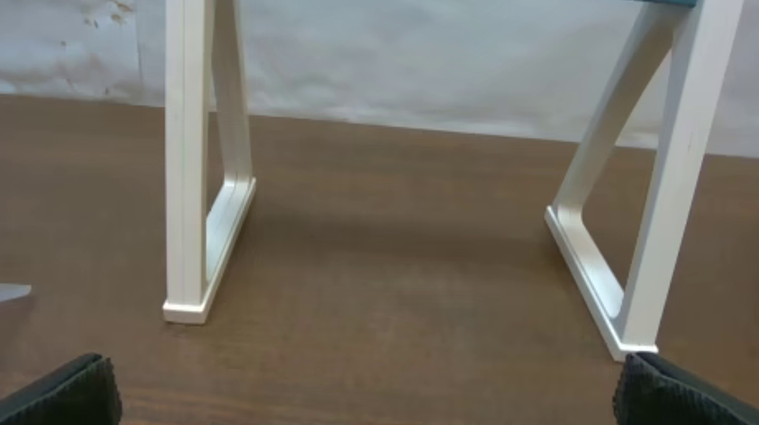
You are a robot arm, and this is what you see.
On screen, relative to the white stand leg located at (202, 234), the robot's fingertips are lower.
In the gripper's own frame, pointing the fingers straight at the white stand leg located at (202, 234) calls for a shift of 4.0 inches to the left and 4.0 inches down.
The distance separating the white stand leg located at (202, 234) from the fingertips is 9.6 inches.
